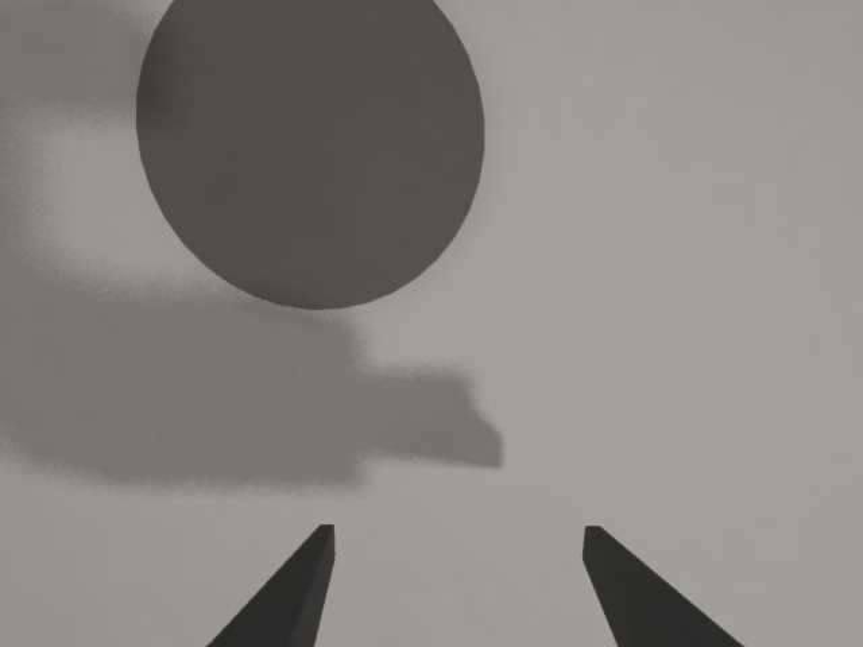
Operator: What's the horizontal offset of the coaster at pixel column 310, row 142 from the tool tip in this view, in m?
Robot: 0.041 m left.
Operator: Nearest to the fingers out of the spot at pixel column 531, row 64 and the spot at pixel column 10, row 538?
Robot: The spot at pixel column 531, row 64.
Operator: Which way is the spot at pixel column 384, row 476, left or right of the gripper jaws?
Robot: Left.
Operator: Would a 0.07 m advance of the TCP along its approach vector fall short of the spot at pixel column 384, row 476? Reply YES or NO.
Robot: NO.
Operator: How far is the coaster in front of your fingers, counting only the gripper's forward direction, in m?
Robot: 0.032 m.
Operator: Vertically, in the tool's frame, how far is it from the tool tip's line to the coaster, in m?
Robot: 0.103 m up.
